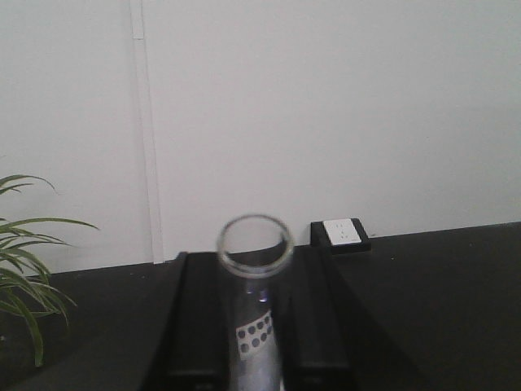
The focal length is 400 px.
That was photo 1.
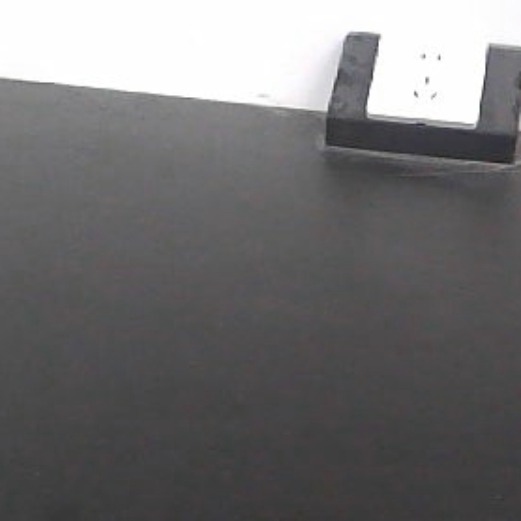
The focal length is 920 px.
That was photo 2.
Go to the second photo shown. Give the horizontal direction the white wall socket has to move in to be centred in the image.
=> left
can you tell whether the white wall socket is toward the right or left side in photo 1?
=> right
